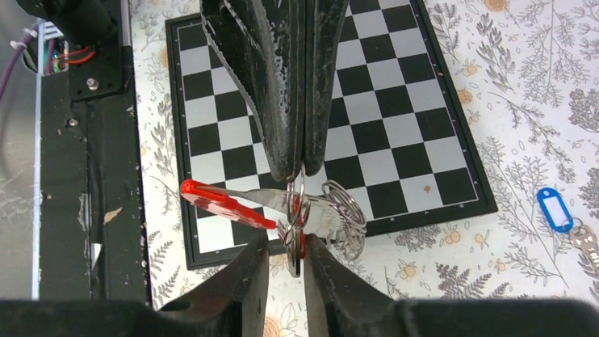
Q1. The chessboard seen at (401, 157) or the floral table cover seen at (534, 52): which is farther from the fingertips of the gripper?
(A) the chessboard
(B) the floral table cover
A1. B

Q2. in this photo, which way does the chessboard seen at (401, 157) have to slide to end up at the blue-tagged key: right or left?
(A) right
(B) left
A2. A

